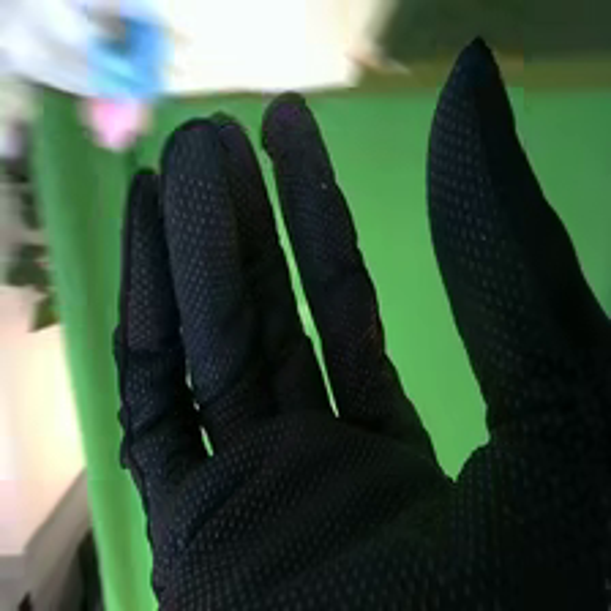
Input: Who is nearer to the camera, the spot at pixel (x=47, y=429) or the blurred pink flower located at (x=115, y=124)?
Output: The blurred pink flower located at (x=115, y=124)
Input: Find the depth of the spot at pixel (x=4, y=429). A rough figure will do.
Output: Approximately 7 ft
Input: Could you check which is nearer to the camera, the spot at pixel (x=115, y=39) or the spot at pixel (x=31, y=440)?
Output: The spot at pixel (x=115, y=39)
